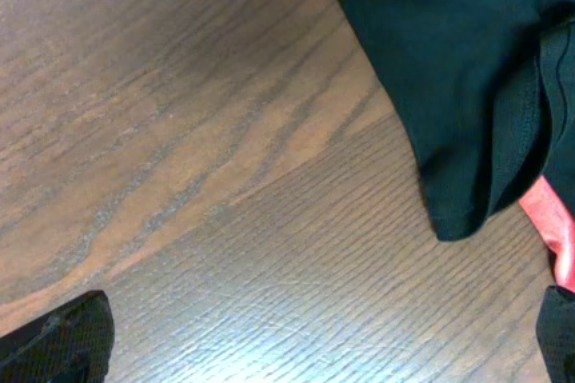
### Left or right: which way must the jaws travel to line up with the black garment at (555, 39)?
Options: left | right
right

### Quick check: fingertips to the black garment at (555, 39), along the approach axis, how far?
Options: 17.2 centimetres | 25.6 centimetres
17.2 centimetres

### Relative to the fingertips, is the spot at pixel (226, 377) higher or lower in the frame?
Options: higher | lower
lower

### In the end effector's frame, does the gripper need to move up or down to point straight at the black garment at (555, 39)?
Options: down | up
up

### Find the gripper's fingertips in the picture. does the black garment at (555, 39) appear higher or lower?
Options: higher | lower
higher

